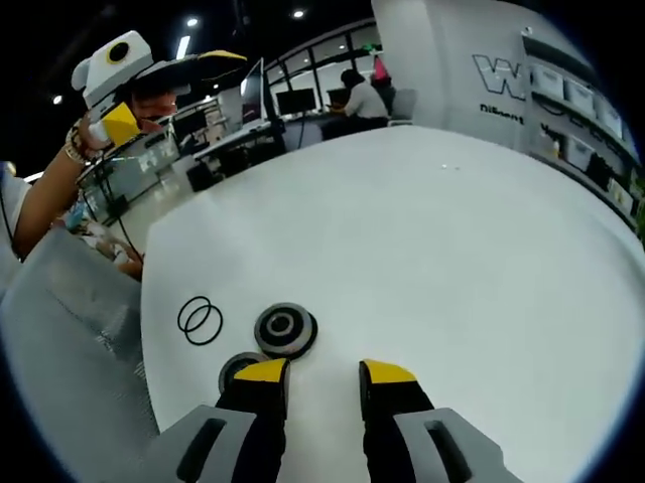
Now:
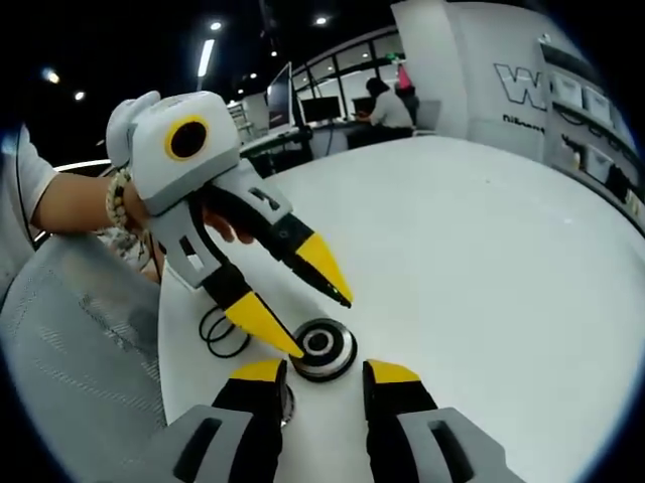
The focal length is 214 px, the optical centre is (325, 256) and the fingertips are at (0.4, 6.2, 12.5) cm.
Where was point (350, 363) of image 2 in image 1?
[311, 343]
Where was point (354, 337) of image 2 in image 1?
[314, 319]
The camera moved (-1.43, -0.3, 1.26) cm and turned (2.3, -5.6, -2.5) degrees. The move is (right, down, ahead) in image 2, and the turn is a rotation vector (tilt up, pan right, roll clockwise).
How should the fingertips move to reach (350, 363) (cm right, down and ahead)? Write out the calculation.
In image 1: (311, 343)
Lens distortion: too large to triangulate
Estimated depth ≈ 11.8 cm
Right of the camera ≈ 1.6 cm
Down from the camera ≈ 6.5 cm
Offset = (right, down, depth) - fingertips = (1.6, 6.5, 11.8) - (0.4, 6.2, 12.5) = (1.2, 0.3, -0.7) cm
If I closed now, would that point be between the fingertips? yes
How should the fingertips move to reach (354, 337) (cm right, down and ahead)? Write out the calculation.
In image 1: (314, 319)
Lens distortion: too large to triangulate
Estimated depth ≈ 13.1 cm
Right of the camera ≈ 1.9 cm
Down from the camera ≈ 5.3 cm
Offset = (right, down, depth) - fingertips = (1.9, 5.3, 13.1) - (0.4, 6.2, 12.5) = (1.5, -0.9, 0.6) cm
If I closed now, would that point be between the fingertips? maybe
